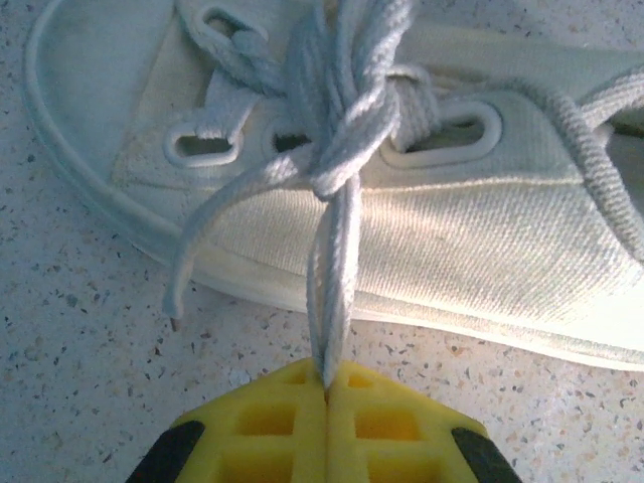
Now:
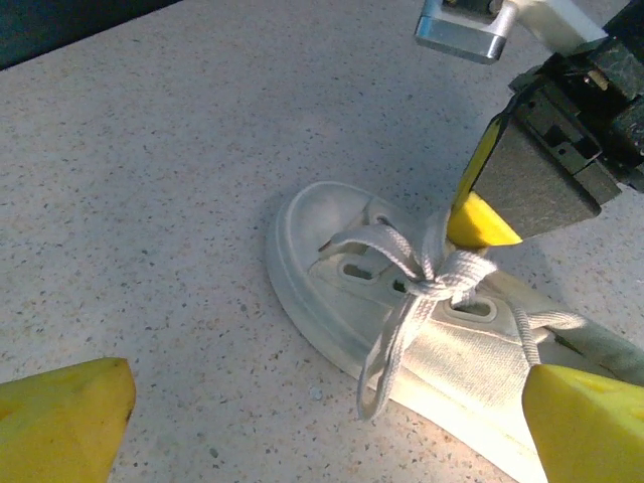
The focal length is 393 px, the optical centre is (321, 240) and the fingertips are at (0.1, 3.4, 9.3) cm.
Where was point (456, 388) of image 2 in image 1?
[450, 298]
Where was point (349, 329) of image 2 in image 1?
[236, 260]
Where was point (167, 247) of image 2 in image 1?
out of view
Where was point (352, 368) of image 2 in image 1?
[279, 313]
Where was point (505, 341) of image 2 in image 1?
[539, 185]
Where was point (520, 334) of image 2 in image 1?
[575, 156]
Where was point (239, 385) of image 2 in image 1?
[121, 423]
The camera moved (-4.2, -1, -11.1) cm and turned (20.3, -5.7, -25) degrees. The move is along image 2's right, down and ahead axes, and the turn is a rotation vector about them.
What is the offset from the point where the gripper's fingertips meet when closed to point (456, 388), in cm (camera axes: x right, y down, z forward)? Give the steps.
In image 1: (450, 298)
Lens distortion: small
With the camera's turn undone = (450, 298) rotated by (-20.3, 5.7, 25) degrees = (440, 529)
Shift in y = 529 - 388 = 141 px
Pixels from centre = 529 - 240 = 289 px
Depth = (focal length · move down - pixels from centre · move ahead) / shift = (393 · (-1) - 289 · (-11.1)) / 141 = (-393 - (-3207.9)) / 141 = 2814.9 / 141 = 20.0 cm
Right of the camera = (x - centre x) · depth / focal length = (456 - 321) · 20.0 / 393 = 6.9 cm
Down from the camera = (y - centre y) · depth / focal length = (388 - 240) · 20.0 / 393 = 7.5 cm
Offset = (right, down, depth) - fingertips = (6.9, 7.5, 20.0) - (0.1, 3.4, 9.3) = (6.8, 4.1, 10.7) cm
Between the fingers? no
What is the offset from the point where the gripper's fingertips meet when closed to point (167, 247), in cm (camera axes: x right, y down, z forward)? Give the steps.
In image 1: out of view, so can't triangulate
Depth ≈ 28.0 cm
Right of the camera ≈ -11.1 cm
Down from the camera ≈ 0.4 cm
Offset = (right, down, depth) - fingertips = (-11.1, 0.4, 28.0) - (0.1, 3.4, 9.3) = (-11.2, -3.0, 18.7) cm
Between the fingers? no
